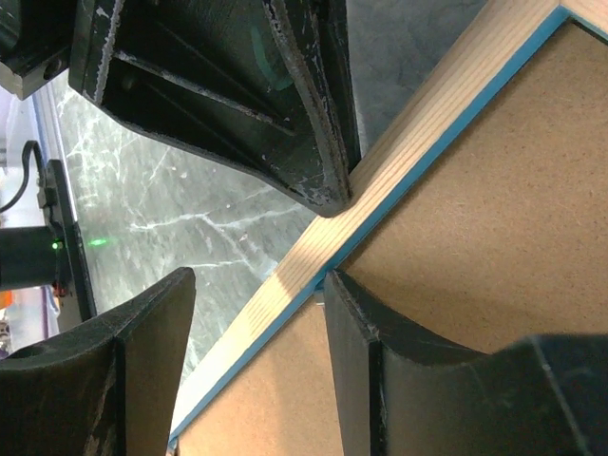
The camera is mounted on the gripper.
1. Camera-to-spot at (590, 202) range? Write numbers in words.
Ten centimetres
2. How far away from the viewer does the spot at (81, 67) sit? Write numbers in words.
Eleven centimetres
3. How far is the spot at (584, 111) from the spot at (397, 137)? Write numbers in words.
Five centimetres
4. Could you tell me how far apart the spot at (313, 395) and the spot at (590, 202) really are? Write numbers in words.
Twelve centimetres
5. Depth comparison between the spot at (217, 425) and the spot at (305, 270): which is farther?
The spot at (217, 425)
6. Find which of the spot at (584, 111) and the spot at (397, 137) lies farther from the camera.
The spot at (397, 137)
